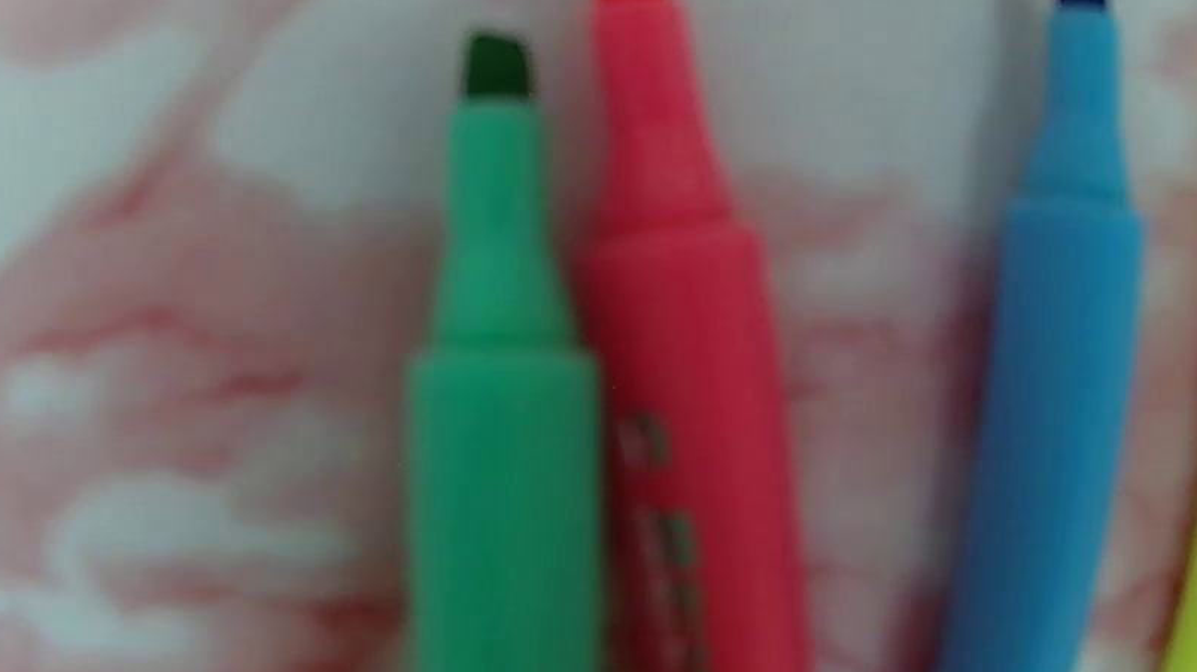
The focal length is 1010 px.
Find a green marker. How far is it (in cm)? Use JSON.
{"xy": [507, 496], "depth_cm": 7.0}
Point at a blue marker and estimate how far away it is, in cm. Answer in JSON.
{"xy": [1071, 236], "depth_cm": 7.9}
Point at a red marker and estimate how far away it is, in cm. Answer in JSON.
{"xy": [673, 289], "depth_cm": 7.7}
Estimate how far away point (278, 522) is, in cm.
8.9
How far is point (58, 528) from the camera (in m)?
0.087
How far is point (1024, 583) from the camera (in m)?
0.082
